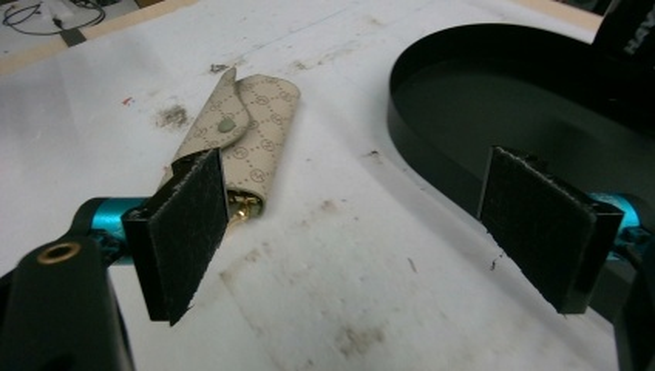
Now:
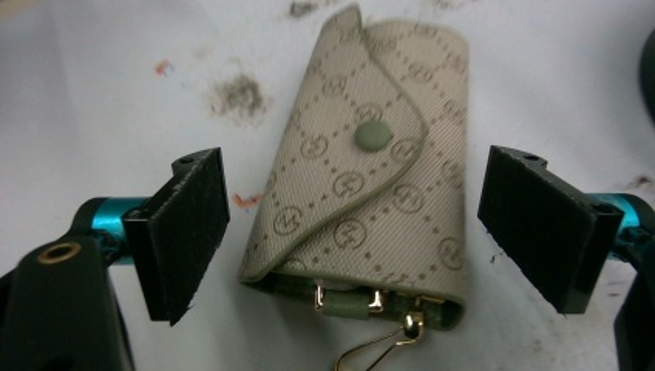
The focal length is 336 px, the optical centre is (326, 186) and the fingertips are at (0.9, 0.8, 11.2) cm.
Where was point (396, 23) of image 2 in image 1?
[256, 77]
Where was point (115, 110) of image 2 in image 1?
[94, 126]
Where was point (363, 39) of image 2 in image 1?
[234, 84]
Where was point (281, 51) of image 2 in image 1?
[202, 92]
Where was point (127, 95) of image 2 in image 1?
[103, 117]
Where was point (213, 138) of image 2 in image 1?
[155, 139]
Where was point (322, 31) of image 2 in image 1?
[219, 80]
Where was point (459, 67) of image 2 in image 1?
[287, 98]
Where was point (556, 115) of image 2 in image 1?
[343, 124]
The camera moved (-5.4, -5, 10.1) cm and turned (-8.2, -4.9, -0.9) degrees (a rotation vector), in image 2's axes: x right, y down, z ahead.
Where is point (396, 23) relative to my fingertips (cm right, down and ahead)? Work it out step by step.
Same point in image 1: (256, 77)
Lens distortion: small
Without the rotation = (256, 77) rotated by (8.2, 4.9, 0.9) degrees = (285, 22)
Shift in x = 285 - 396 = -111 px
Pixels from centre = 285 - 326 = -41 px
Depth = (focal length × move right - pixels from centre × move ahead) / shift = (336 × (-5.4) - (-41) × 10.1) / (-111) = (-1814.4 - (-414.1)) / (-111) = -1400.3 / (-111) = 12.6 cm
Right of the camera = (x - centre x) × depth / focal length = (396 - 326) × 12.6 / 336 = 2.6 cm
Down from the camera = (y - centre y) × depth / focal length = (23 - 186) × 12.6 / 336 = -6.1 cm
Offset = (right, down, depth) - fingertips = (2.6, -6.1, 12.6) - (0.9, 0.8, 11.2) = (1.7, -6.9, 1.4) cm
Between the fingers? no
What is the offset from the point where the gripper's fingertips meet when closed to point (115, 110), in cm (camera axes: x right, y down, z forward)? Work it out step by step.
Same point in image 1: (94, 126)
Lens distortion: small
Without the rotation = (94, 126) rotated by (8.2, 4.9, 0.9) degrees = (128, 76)
Shift in y = 76 - 110 = -34 px
Pixels from centre = 76 - 186 = -110 px
Depth = (focal length × move down - pixels from centre × move ahead) / shift = (336 × (-5) - (-110) × 10.1) / (-34) = (-1680 - (-1111)) / (-34) = -569 / (-34) = 16.7 cm
Right of the camera = (x - centre x) × depth / focal length = (115 - 326) × 16.7 / 336 = -10.5 cm
Down from the camera = (y - centre y) × depth / focal length = (110 - 186) × 16.7 / 336 = -3.8 cm
Offset = (right, down, depth) - fingertips = (-10.5, -3.8, 16.7) - (0.9, 0.8, 11.2) = (-11.4, -4.6, 5.5) cm
Between the fingers? no
